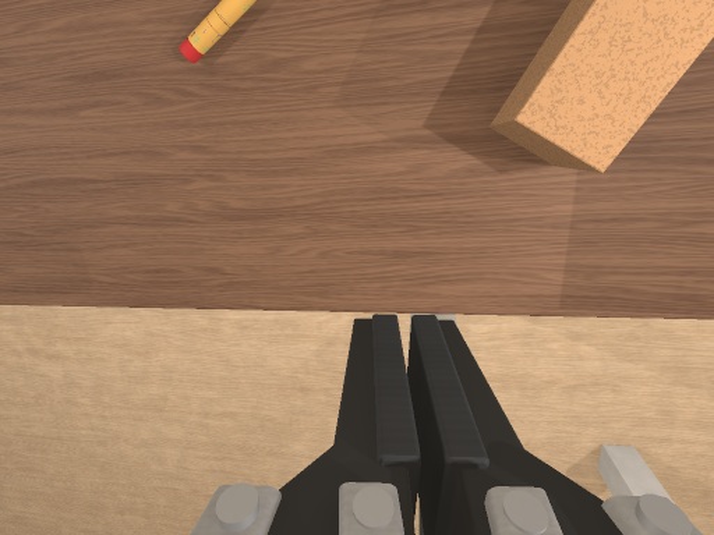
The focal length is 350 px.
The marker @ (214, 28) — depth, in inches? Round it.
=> 12 inches.
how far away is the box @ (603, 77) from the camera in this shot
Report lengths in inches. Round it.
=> 8 inches.
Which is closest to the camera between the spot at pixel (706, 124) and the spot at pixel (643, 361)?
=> The spot at pixel (706, 124).
